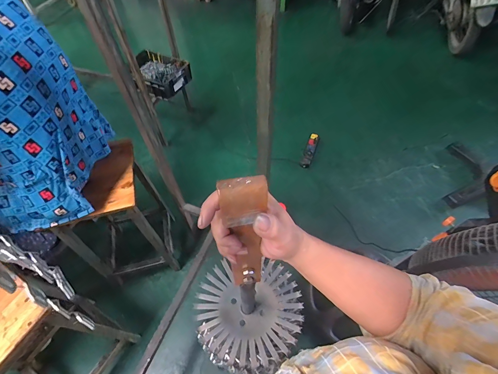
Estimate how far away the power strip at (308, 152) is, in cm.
180.3
